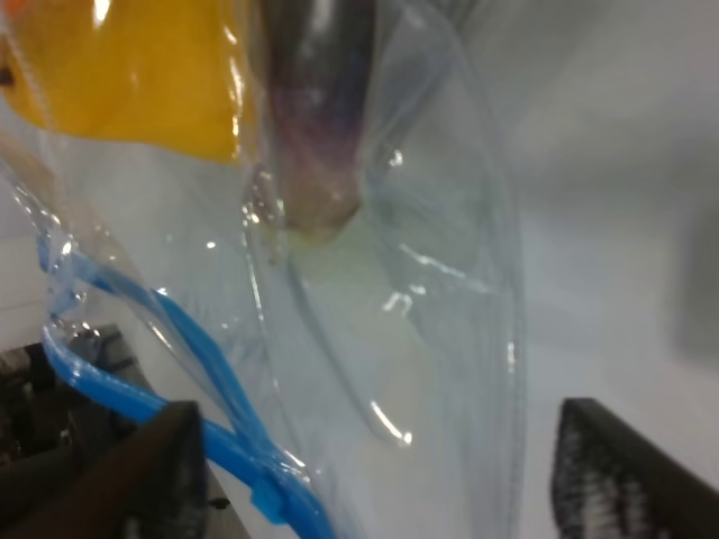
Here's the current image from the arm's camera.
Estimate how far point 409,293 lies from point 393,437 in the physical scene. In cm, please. 6.0 cm.
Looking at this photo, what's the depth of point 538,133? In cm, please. 15.4 cm.
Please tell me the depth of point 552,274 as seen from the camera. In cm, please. 16.0 cm.
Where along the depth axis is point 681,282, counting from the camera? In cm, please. 13.3 cm.
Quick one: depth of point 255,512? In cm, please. 39.2 cm.
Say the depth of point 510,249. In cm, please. 16.9 cm.
